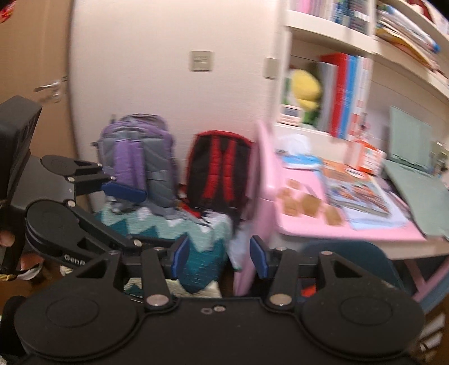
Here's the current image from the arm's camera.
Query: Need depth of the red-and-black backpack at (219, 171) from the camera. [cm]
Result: about 85.0 centimetres
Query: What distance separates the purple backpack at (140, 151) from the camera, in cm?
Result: about 72.0 centimetres
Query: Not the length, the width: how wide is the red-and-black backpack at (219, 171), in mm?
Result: about 260 millimetres
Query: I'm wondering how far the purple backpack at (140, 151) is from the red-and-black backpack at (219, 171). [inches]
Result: about 12.7 inches
